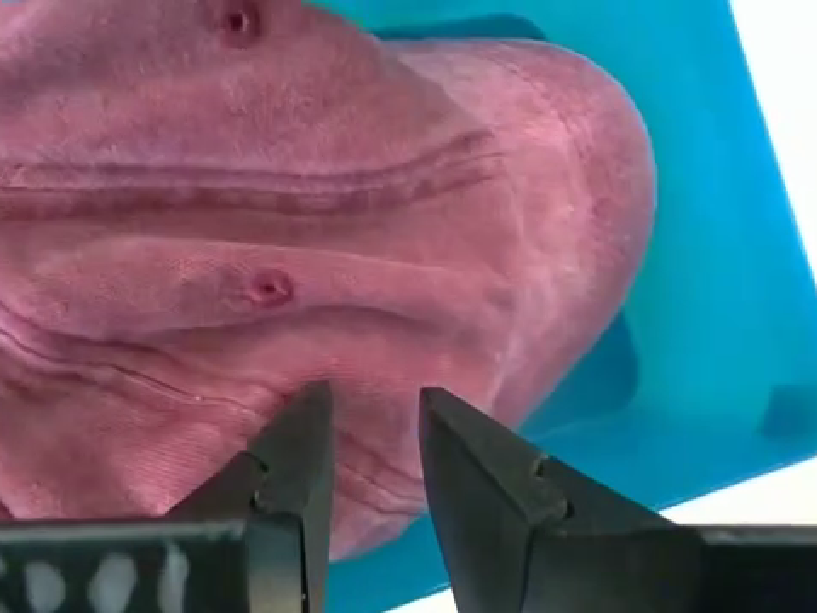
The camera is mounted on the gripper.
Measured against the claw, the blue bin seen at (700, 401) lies right.
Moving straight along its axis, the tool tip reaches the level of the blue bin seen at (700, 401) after 7.3 cm.
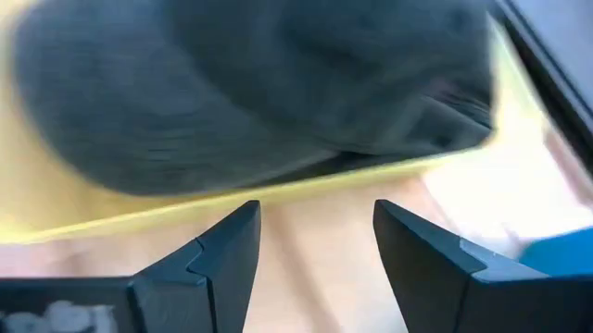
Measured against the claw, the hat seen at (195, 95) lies left.
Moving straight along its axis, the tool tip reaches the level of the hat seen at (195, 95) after 3.8 cm.
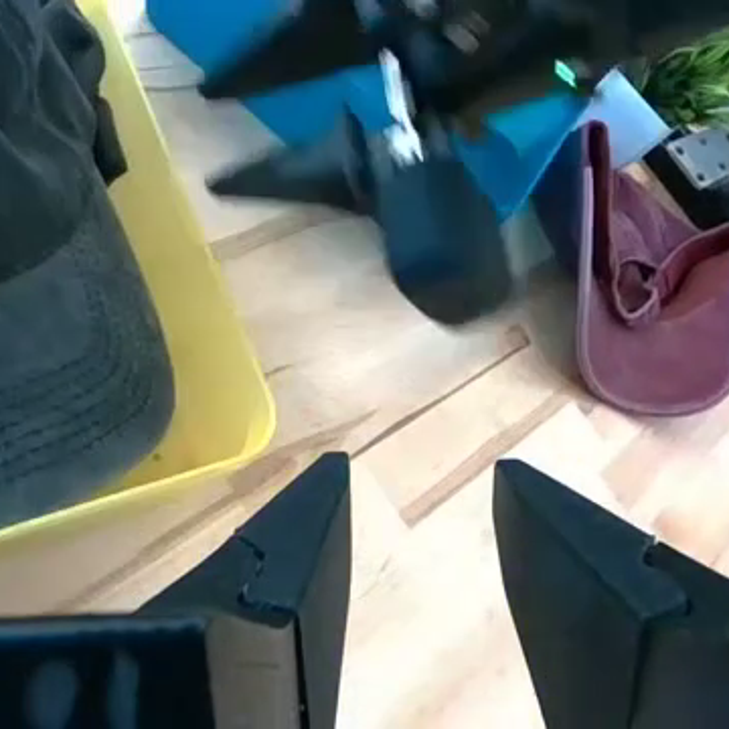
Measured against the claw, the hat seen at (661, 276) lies right.
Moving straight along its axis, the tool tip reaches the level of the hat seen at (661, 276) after 36.3 cm.
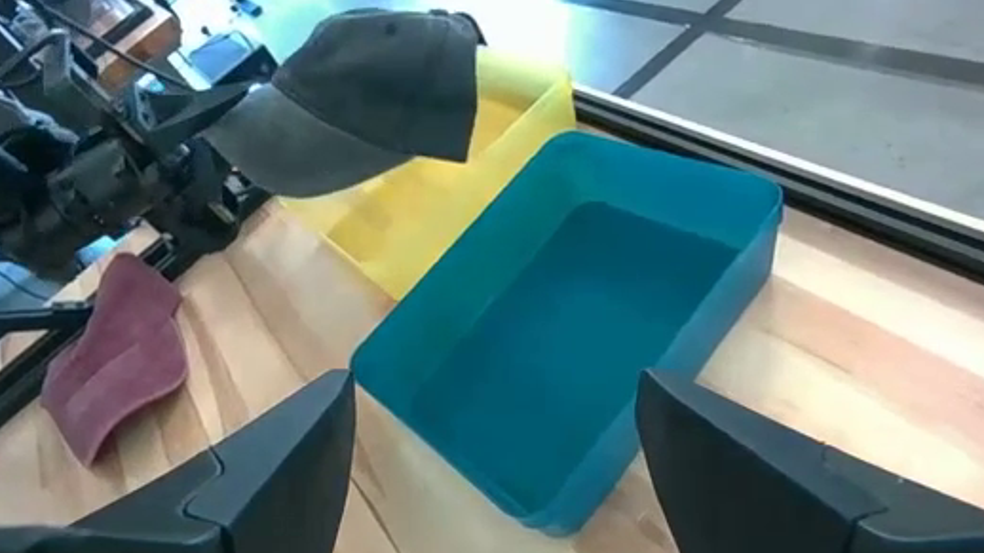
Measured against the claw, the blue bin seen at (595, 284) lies right.
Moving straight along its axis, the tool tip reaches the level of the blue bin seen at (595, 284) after 34.6 cm.
